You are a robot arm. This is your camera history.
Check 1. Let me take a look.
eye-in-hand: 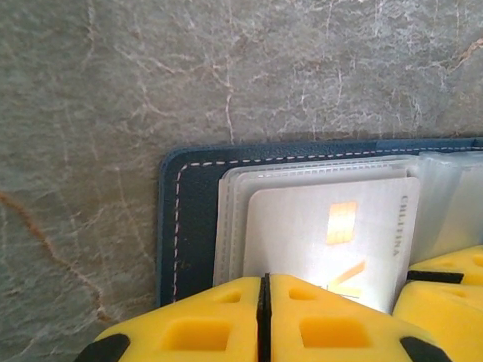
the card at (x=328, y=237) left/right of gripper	right
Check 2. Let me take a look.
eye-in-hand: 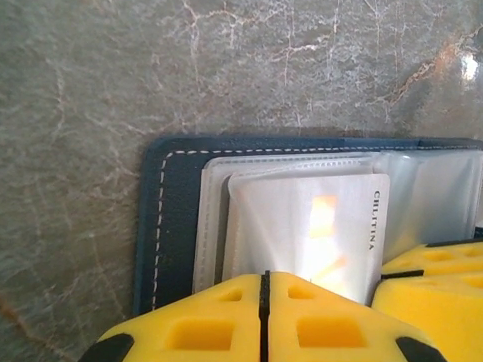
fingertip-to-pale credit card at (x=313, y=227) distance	0.8 inches
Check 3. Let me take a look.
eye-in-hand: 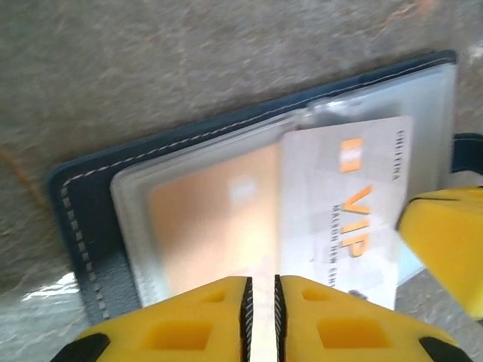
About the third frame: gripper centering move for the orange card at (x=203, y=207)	0.7 inches to the left, 0.4 inches up
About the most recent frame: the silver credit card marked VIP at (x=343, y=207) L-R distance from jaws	1.1 inches to the right
